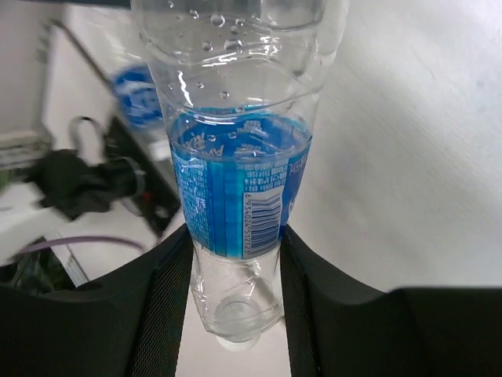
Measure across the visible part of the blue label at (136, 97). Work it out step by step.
Actual size ~ 7.5 cm
Edges: (128, 66), (145, 127)
Size in pixels = sqrt((145 - 128)**2 + (127 - 66)**2) = 63 px
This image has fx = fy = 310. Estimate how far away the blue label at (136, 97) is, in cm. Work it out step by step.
Distance = focal length * actual size / size in pixels = 310 * 7.5 / 63 = 36.9 cm
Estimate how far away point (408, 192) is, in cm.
27.0
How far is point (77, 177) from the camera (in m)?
0.389
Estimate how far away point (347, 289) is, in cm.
7.2
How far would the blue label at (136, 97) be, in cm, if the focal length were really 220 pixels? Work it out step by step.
Distance = focal length * actual size / size in pixels = 220 * 7.5 / 63 = 26.2 cm
